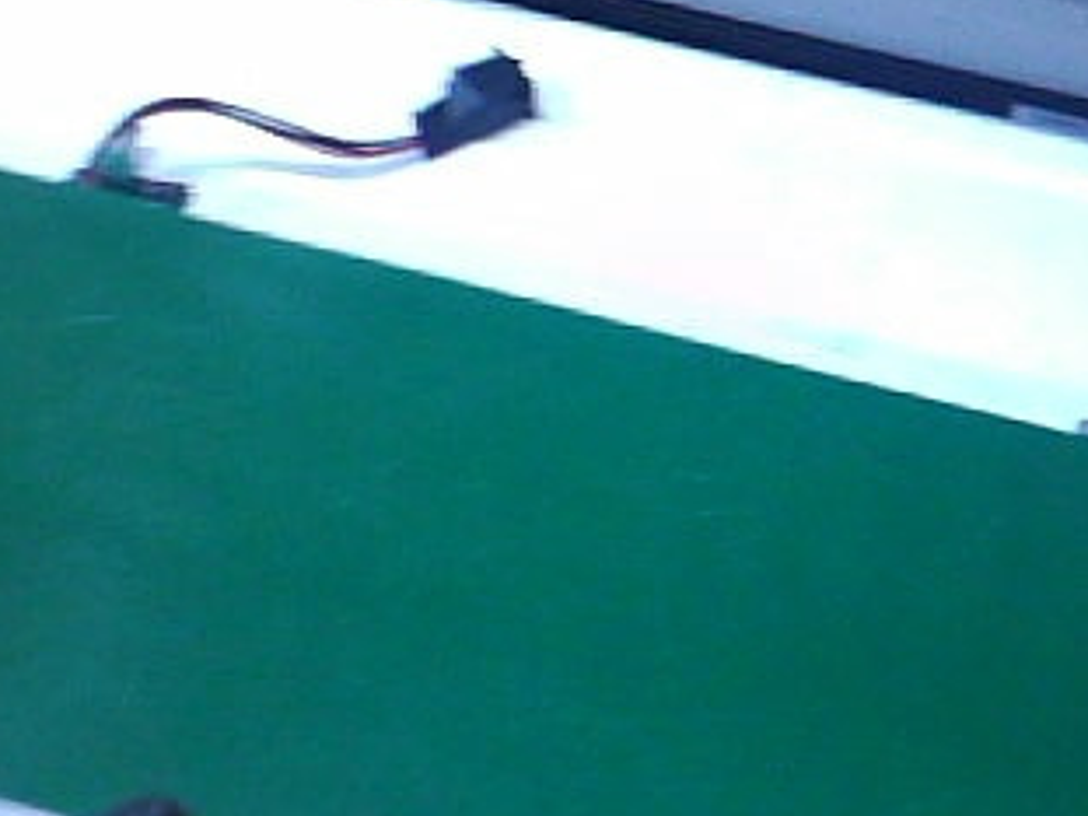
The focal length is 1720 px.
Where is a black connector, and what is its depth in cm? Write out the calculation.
Pixel: (488, 96)
Endpoints: (418, 125), (529, 80)
Size in pixels = √((529 - 418)² + (125 - 80)²) = 120 px
True size ≈ 3.7 cm
Distance = focal length × true size / size in pixels = 1720 × 3.7 / 120 = 53.0 cm
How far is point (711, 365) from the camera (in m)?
0.386
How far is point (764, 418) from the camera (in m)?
0.379
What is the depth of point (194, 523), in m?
0.354
